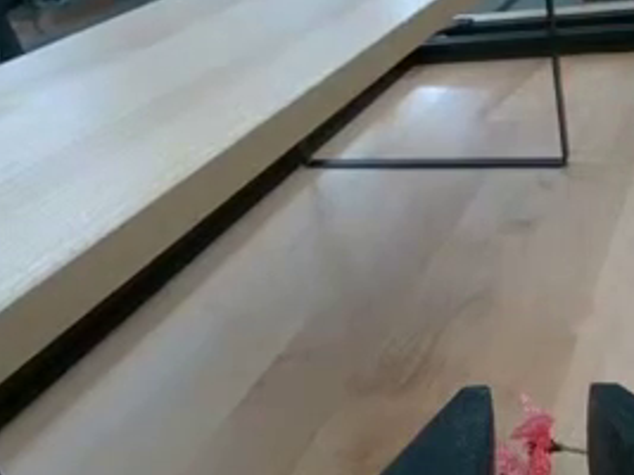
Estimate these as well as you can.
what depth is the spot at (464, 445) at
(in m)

0.082 m

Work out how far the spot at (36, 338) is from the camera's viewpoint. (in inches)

6.4 in

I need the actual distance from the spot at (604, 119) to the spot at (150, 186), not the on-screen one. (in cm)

42.8 cm

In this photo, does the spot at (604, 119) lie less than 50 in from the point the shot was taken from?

Yes

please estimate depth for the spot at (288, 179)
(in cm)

59.1 cm

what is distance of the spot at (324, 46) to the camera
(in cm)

28.3 cm

